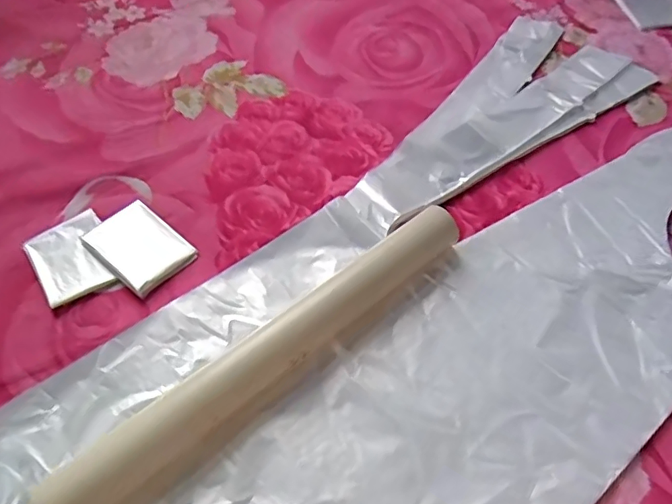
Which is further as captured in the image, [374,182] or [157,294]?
[374,182]

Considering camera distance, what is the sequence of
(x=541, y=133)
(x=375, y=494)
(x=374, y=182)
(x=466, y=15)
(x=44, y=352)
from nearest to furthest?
1. (x=375, y=494)
2. (x=44, y=352)
3. (x=374, y=182)
4. (x=541, y=133)
5. (x=466, y=15)

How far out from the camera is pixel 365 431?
37.6 cm

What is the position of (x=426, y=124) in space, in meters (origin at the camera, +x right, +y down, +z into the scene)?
(0.097, -0.137, 0.562)

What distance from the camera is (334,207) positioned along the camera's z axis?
48.0 centimetres

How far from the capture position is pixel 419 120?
57.7 cm

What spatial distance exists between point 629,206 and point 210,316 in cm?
39.4

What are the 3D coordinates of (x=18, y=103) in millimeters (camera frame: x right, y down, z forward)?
(-349, -163, 575)

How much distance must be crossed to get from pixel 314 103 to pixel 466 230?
22.5cm

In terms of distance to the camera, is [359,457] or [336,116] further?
[336,116]

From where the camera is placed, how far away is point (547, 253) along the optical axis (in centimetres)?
46.2

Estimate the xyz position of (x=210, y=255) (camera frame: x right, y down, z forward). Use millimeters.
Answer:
(-111, 3, 462)

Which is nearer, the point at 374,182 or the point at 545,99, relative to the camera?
the point at 374,182

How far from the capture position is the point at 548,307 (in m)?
0.43

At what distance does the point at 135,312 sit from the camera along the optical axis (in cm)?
43.0

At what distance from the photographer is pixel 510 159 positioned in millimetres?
535

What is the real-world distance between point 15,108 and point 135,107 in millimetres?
129

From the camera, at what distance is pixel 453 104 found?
582 mm

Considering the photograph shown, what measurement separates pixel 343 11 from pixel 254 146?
0.27m

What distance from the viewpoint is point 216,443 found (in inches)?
14.28

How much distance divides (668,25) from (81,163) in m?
0.72

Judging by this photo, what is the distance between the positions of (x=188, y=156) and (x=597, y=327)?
0.41m

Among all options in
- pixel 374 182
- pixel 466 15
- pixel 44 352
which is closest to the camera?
pixel 44 352
